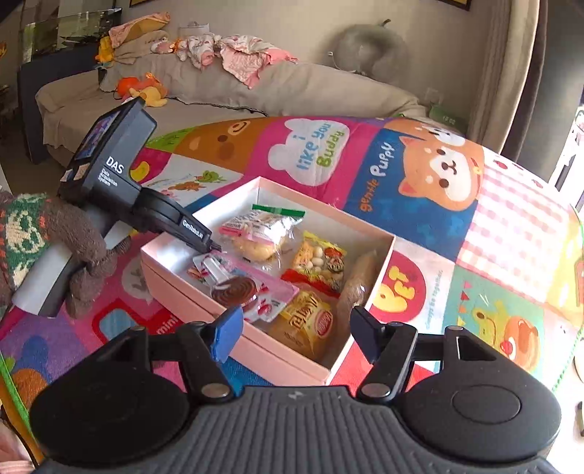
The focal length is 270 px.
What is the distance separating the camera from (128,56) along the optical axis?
1.314 metres

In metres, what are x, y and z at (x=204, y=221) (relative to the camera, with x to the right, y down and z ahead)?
(-0.101, -0.028, 0.292)

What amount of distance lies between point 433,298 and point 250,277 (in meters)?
0.244

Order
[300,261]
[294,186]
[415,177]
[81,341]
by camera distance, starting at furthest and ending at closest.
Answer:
[294,186]
[415,177]
[300,261]
[81,341]

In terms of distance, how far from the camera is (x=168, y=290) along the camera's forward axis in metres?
0.225

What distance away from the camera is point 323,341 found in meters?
0.222

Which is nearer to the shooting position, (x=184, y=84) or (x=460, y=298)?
(x=460, y=298)

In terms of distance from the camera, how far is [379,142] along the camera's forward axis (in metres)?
0.418

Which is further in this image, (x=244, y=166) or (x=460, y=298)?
(x=244, y=166)

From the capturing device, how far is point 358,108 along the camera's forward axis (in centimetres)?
92.9

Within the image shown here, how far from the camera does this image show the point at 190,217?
0.216 metres

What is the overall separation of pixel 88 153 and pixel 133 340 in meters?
0.163

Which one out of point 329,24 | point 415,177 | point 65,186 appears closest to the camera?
point 65,186

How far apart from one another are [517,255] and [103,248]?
52.7 cm

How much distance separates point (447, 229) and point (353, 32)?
3.466 feet

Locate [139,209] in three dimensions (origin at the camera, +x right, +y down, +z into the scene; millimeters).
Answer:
(-115, -28, 177)

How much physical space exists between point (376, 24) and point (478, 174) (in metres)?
1.007

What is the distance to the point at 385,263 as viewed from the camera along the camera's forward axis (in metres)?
0.267

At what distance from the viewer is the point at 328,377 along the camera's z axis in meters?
0.172

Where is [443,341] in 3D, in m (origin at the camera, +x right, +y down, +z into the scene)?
(0.050, 0.032, 0.078)

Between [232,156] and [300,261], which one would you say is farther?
[232,156]

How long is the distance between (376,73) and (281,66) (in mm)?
405

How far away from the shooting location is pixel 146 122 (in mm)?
168
